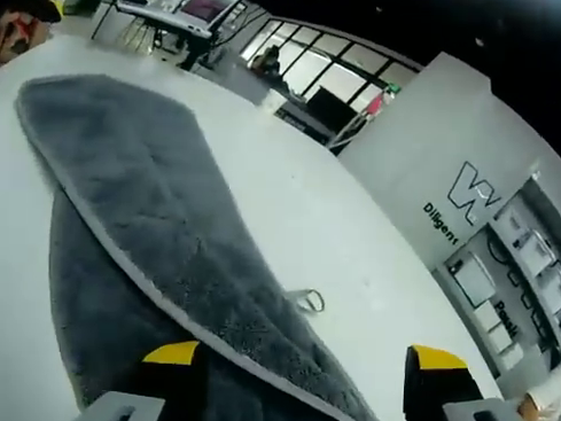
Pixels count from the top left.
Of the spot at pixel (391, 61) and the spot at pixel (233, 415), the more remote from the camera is the spot at pixel (391, 61).
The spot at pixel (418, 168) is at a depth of 232cm.
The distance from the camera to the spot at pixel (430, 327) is 37cm.
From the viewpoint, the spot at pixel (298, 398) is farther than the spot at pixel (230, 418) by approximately 3cm.
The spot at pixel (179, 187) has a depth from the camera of 21cm.
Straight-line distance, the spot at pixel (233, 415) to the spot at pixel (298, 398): 5cm.
